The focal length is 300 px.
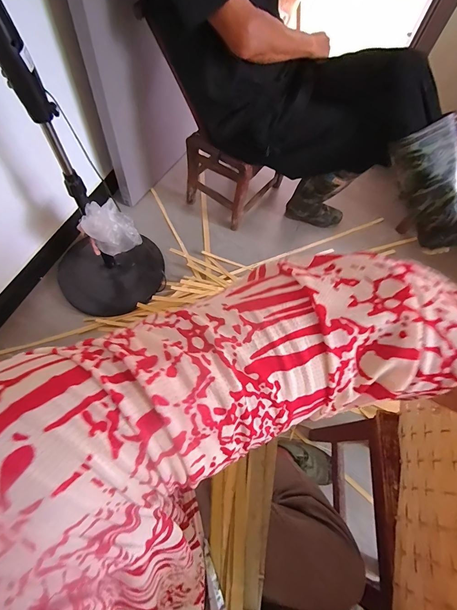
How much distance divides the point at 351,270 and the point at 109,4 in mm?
1053

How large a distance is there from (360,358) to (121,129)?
118.5 cm

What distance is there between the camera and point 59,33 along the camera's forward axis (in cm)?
78.4

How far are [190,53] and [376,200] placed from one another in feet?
3.18

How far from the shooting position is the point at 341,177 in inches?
40.26

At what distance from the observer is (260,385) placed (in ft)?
0.45

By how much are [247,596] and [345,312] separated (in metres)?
0.42

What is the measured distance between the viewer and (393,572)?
461 mm

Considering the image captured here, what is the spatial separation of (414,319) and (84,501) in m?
0.16

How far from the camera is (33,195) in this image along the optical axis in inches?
36.04

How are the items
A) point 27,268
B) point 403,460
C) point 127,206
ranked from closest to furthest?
point 403,460 < point 27,268 < point 127,206

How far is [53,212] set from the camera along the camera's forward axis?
1005 mm

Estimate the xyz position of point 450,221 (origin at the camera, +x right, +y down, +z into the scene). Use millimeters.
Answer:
(638, -240, 885)

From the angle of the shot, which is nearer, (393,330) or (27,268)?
(393,330)

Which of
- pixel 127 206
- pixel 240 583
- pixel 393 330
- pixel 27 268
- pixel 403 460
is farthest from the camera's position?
pixel 127 206

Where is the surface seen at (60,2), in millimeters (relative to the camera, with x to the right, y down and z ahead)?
(-427, -765, 726)

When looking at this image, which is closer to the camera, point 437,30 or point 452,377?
point 452,377

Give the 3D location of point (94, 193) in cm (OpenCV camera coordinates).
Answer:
(-54.6, -45.2, 117.6)

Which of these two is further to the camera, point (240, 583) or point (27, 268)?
point (27, 268)

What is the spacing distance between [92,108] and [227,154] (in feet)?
1.56

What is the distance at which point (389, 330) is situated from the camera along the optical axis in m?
0.14

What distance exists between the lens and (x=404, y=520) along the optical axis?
0.47 meters

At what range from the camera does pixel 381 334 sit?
0.15 meters
